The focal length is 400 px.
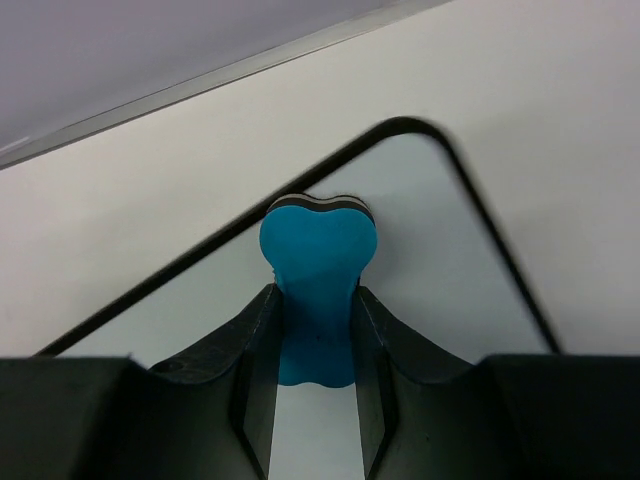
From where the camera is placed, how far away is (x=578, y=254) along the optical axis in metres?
0.24

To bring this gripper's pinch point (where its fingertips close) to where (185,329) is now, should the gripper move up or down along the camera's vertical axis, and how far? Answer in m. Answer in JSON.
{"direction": "down", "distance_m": 0.057}

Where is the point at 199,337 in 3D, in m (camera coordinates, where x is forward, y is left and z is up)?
(0.322, 0.097, -0.081)

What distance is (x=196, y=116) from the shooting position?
15.23 inches

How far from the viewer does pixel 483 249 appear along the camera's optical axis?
260 mm

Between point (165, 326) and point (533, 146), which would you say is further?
point (165, 326)

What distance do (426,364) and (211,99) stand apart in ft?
1.22

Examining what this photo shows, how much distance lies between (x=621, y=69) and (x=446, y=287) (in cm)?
18.5

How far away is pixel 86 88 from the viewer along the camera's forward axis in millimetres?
448

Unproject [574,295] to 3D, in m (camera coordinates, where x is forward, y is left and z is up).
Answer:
(0.235, -0.155, -0.034)

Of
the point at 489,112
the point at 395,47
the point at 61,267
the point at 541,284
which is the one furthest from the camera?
the point at 61,267

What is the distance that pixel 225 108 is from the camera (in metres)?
0.38

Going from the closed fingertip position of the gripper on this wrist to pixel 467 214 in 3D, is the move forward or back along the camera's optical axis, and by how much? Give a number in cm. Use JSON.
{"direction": "forward", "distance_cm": 12.0}

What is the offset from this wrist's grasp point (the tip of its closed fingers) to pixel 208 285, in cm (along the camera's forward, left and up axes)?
(18.2, 8.9, -2.1)

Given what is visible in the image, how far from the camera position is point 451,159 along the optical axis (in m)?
0.28

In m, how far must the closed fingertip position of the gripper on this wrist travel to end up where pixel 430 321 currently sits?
0.14

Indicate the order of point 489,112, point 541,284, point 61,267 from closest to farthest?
point 541,284 → point 489,112 → point 61,267

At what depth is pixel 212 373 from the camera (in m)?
0.07

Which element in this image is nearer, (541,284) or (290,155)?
(541,284)

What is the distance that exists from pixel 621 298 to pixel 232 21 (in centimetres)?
38.5

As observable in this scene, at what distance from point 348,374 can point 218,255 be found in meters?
0.21

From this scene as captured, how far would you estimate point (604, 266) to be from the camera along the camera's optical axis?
23.3 centimetres

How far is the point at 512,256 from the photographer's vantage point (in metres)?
0.25

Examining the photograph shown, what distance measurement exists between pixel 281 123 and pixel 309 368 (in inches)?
9.88

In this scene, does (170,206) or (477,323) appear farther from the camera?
(170,206)

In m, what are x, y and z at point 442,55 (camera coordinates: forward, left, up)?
(0.307, -0.098, 0.144)

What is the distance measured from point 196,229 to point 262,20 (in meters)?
0.21
